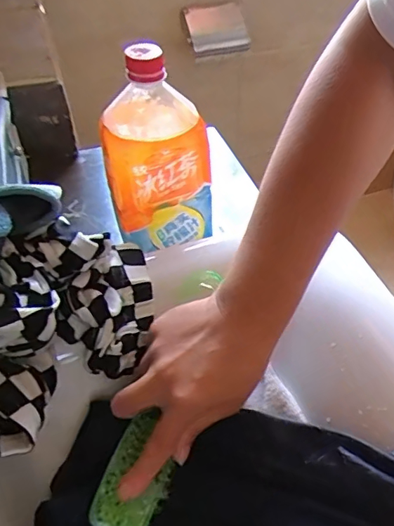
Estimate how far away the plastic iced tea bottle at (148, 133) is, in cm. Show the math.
Endpoints: (138, 41), (171, 246)
Physical size ≈ 20.1 cm
Apparent size = √((171 - 138)² + (246 - 41)²) = 208 px
Focal length ≈ 490 px
Depth = focal length × physical size / apparent size = 490 × 20.1 / 208 = 47.4 cm
